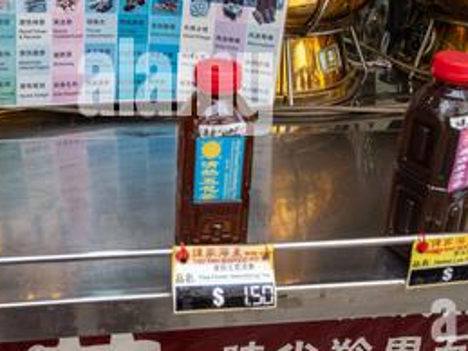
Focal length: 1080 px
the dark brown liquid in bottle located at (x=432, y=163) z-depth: 849 mm
